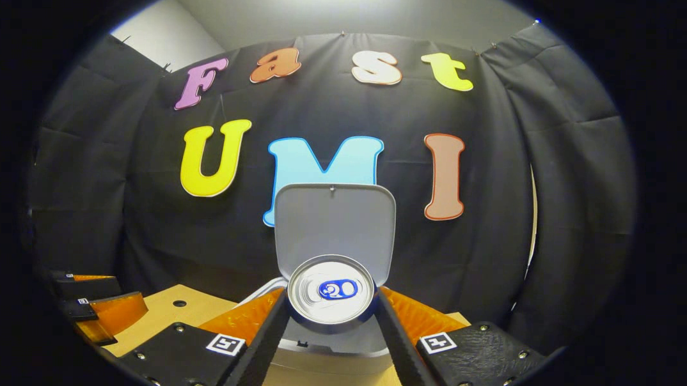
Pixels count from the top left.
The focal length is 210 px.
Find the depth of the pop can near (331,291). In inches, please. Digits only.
4.7
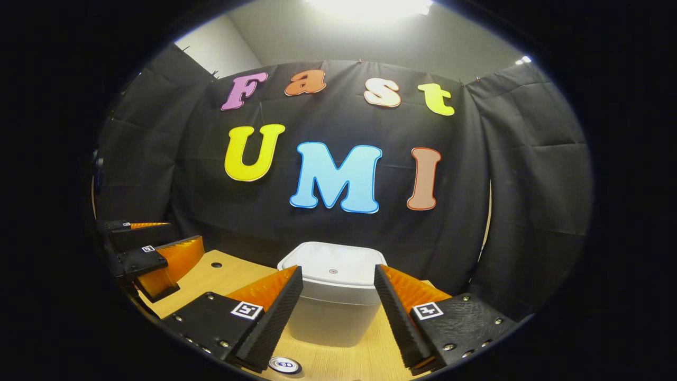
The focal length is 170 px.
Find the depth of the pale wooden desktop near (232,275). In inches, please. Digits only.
20.6
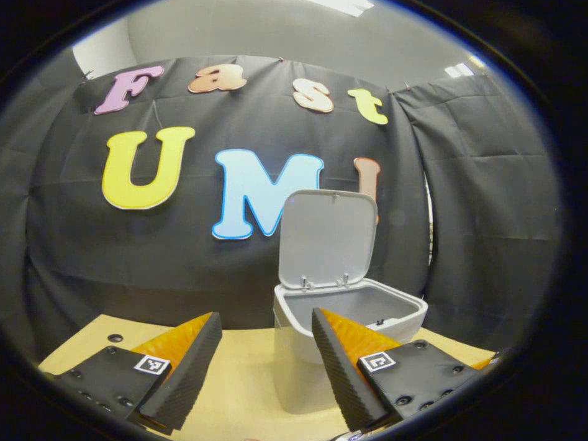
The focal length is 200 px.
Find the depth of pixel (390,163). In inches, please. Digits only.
34.1
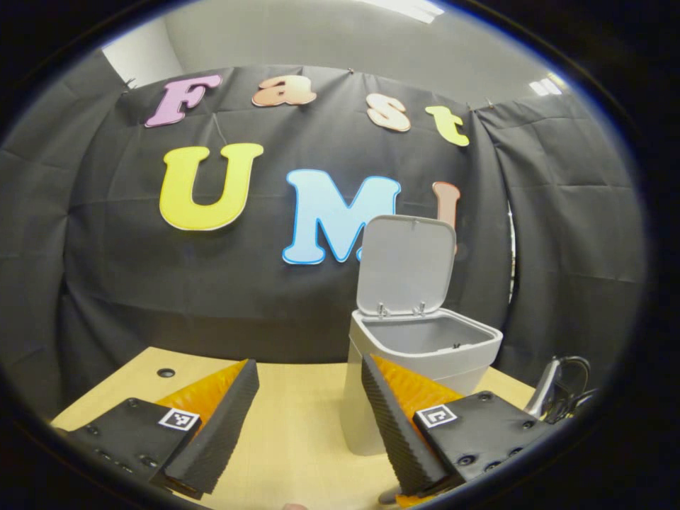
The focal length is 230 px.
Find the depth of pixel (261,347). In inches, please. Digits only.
25.8
